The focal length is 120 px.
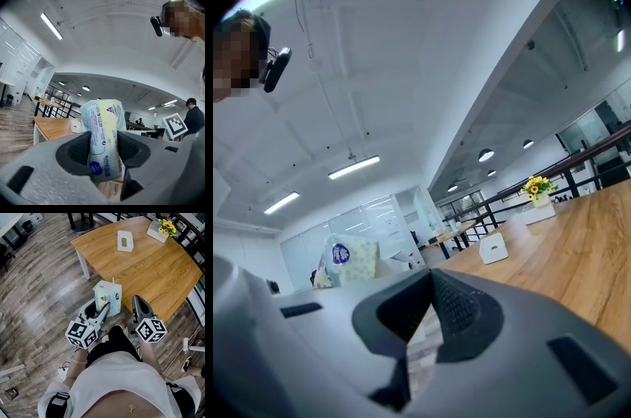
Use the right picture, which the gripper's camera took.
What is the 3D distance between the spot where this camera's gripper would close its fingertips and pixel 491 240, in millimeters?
694

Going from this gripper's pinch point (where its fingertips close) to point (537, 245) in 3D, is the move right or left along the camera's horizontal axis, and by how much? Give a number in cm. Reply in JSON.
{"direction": "right", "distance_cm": 48.9}

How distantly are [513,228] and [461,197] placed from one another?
17.232 feet

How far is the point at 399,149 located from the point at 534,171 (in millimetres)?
6193

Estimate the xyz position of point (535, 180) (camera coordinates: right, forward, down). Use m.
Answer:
(0.645, 0.540, -0.162)

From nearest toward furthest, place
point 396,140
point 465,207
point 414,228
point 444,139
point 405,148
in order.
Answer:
point 444,139 → point 396,140 → point 405,148 → point 414,228 → point 465,207

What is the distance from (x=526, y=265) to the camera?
1.082ft

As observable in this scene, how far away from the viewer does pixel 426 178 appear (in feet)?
12.310

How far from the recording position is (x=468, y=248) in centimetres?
85.2

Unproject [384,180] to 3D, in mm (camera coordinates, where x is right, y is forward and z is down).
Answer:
(-1176, 3778, -912)

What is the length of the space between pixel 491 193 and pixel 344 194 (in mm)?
6299

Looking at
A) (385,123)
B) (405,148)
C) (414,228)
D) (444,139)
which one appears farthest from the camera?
(414,228)

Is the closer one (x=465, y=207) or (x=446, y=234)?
(x=446, y=234)

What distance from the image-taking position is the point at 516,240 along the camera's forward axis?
1.784ft

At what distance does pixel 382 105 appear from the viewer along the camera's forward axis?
2195mm

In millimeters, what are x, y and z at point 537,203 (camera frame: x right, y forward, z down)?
(666, 548, -30)

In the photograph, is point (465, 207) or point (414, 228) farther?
point (465, 207)

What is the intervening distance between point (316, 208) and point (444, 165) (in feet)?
13.351

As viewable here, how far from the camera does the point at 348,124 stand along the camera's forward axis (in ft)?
7.464

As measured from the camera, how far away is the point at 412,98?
225.3 cm

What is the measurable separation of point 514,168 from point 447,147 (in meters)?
5.485

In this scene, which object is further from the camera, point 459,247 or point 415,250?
point 415,250

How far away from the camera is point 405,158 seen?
3.971 metres

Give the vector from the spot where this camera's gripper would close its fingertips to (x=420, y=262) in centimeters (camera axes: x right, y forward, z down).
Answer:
(-6.6, 320.5, 145.1)

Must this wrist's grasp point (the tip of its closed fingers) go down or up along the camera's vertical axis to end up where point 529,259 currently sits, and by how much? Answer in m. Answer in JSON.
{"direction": "down", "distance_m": 0.140}

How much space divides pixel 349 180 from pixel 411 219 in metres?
2.760

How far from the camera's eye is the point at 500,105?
290.3cm
